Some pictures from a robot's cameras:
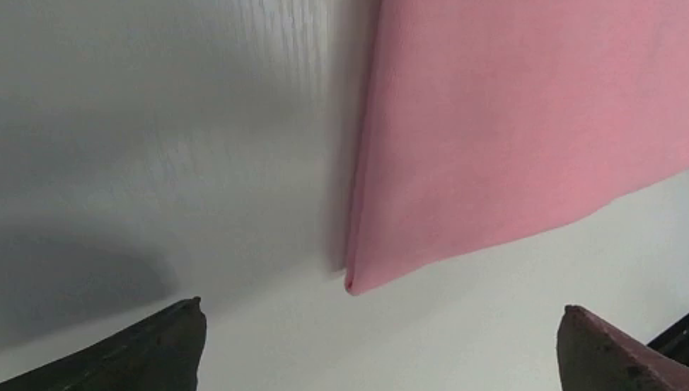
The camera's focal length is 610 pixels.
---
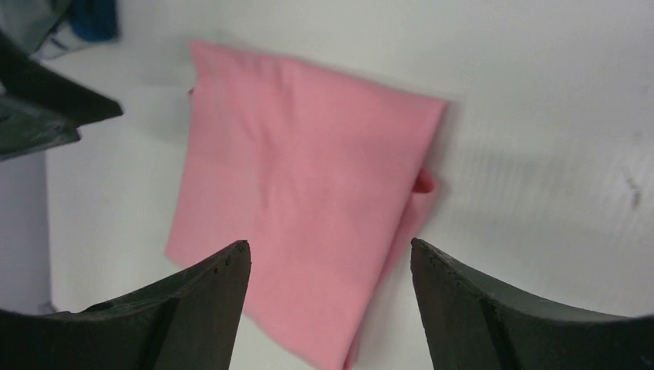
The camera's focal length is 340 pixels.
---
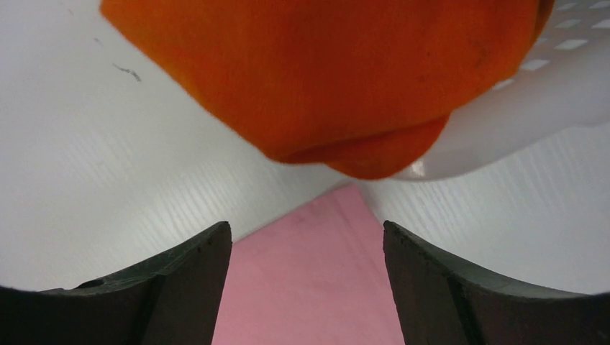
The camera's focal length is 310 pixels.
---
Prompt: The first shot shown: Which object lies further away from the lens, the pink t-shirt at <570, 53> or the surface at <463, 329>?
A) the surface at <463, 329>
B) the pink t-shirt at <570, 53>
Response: A) the surface at <463, 329>

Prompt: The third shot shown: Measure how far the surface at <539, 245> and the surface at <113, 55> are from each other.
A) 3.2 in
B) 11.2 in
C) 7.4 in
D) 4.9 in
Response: B) 11.2 in

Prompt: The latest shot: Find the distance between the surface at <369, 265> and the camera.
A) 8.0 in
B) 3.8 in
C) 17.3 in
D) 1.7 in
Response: A) 8.0 in

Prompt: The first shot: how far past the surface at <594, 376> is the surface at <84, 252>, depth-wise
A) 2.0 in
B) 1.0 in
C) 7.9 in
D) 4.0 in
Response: B) 1.0 in

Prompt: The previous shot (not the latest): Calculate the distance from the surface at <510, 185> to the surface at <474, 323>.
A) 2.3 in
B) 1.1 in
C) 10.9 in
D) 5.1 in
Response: D) 5.1 in

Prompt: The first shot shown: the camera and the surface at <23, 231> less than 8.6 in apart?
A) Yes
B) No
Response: A) Yes

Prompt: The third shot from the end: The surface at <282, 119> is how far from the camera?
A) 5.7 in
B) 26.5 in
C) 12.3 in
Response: A) 5.7 in

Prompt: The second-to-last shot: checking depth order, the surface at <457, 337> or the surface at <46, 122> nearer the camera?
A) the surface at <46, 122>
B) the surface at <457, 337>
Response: B) the surface at <457, 337>

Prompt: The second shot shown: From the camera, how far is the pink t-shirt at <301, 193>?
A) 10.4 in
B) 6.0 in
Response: A) 10.4 in

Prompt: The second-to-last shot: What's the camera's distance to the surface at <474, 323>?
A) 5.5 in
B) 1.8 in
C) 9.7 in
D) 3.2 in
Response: D) 3.2 in

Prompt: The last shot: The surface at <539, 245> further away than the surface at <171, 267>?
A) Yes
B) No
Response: A) Yes

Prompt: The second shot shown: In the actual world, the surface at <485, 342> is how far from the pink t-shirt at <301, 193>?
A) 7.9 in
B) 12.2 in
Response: A) 7.9 in

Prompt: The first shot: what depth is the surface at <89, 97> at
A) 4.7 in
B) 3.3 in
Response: A) 4.7 in

